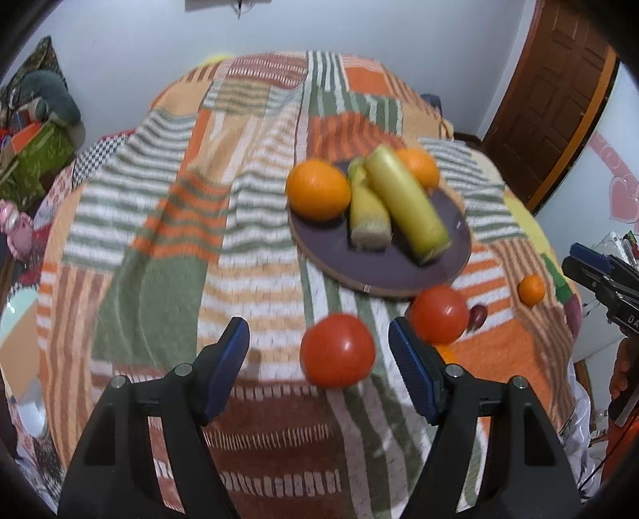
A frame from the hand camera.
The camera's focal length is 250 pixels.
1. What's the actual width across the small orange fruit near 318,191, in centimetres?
6.0 centimetres.
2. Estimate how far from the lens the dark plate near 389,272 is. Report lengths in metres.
0.211 metres.
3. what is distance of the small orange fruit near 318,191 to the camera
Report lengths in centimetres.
20.5 centimetres.
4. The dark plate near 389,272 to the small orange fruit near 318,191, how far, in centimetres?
9.4 centimetres.
